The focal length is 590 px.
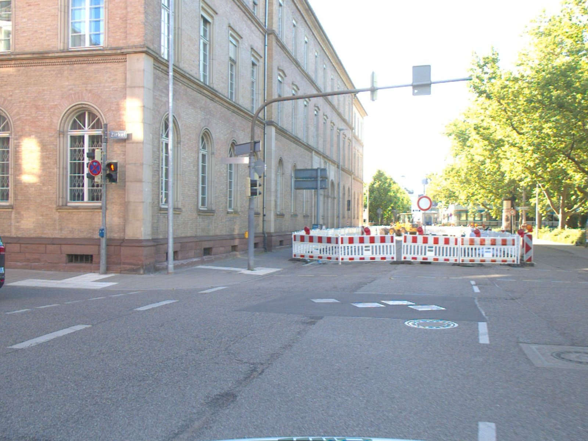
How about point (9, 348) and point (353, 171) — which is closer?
point (9, 348)

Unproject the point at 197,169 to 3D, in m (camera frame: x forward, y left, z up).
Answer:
(20.32, 3.30, 1.65)

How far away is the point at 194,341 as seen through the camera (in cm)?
737

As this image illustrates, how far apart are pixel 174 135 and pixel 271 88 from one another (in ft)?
34.7

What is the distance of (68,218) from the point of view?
669 inches

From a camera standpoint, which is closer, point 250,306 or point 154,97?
point 250,306

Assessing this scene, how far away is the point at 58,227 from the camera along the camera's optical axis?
17.0 metres

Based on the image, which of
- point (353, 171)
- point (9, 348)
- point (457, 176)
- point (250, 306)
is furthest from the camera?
point (457, 176)

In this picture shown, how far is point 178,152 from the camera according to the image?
62.2ft

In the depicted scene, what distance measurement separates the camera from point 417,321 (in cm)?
898

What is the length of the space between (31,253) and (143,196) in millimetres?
3810

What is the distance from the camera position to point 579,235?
135 ft

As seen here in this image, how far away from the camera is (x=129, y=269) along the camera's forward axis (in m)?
16.4

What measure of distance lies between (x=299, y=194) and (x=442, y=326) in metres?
26.4

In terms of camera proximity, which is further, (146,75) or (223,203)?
(223,203)

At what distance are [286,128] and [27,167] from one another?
1646 cm

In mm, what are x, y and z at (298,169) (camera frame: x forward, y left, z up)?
(32315, -220, 2637)

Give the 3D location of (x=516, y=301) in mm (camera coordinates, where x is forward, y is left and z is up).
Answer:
(11247, -4222, -1454)

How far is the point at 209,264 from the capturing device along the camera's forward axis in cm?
2057

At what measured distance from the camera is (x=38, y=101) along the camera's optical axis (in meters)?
17.2

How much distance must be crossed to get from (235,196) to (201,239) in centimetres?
458

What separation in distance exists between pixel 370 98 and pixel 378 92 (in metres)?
0.32

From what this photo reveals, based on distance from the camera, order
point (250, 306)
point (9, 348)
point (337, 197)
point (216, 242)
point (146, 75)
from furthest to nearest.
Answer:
point (337, 197), point (216, 242), point (146, 75), point (250, 306), point (9, 348)
